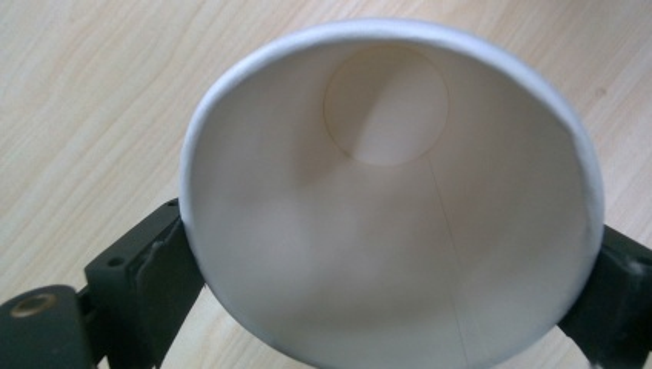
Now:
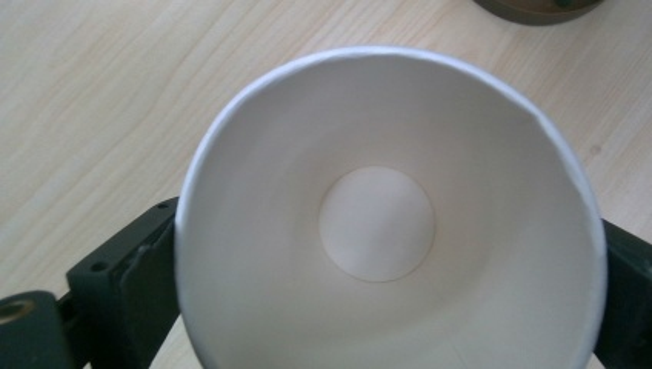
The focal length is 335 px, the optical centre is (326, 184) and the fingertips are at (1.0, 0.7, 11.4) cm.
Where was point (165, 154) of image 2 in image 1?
[185, 103]
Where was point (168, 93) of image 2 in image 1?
[185, 43]
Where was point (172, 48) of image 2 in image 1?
out of view
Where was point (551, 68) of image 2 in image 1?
[561, 11]
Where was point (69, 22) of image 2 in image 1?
out of view
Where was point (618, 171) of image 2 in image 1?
[622, 113]
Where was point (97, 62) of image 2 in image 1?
[115, 14]
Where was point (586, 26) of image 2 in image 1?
out of view
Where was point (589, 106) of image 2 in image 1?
[597, 49]
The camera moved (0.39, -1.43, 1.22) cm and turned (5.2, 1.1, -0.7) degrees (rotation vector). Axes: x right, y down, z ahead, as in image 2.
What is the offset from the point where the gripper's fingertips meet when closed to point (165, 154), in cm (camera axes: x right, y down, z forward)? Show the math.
Match in image 1: (185, 103)
Lens distortion: small
Corrected for the turn = (185, 103) rotated by (-5.2, -1.1, 0.7) degrees = (181, 132)
Disparity in y = 132 − 154 = -22 px
Pixels from centre = 132 − 184 = -52 px
Depth = (focal length × move down − pixels from centre × move ahead) / disparity = (335 × (-1.43) − (-52) × 1.22) / (-22) = (-479.05 − (-63.44)) / (-22) = -415.61 / (-22) = 18.9 cm
Right of the camera = (x − centre x) × depth / focal length = (165 − 326) × 18.9 / 335 = -9.1 cm
Down from the camera = (y − centre y) × depth / focal length = (154 − 184) × 18.9 / 335 = -1.7 cm
From the fingertips = (right, down, depth) − fingertips = (-9.1, -1.7, 18.9) − (1.0, 0.7, 11.4) = (-10.1, -2.4, 7.5) cm
Between the fingers? no
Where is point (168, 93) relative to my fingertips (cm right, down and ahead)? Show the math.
Match in image 1: (185, 43)
Lens distortion: small
Corrected for the turn = (185, 43) rotated by (-5.2, -1.1, 0.7) degrees = (184, 75)
Disparity in y = 75 − 93 = -18 px
Pixels from centre = 75 − 184 = -109 px
Depth = (focal length × move down − pixels from centre × move ahead) / disparity = (335 × (-1.43) − (-109) × 1.22) / (-18) = (-479.05 − (-132.98)) / (-18) = -346.07 / (-18) = 19.2 cm
Right of the camera = (x − centre x) × depth / focal length = (168 − 326) × 19.2 / 335 = -9.1 cm
Down from the camera = (y − centre y) × depth / focal length = (93 − 184) × 19.2 / 335 = -5.2 cm
From the fingertips = (right, down, depth) − fingertips = (-9.1, -5.2, 19.2) − (1.0, 0.7, 11.4) = (-10.1, -5.9, 7.8) cm
Between the fingers? no
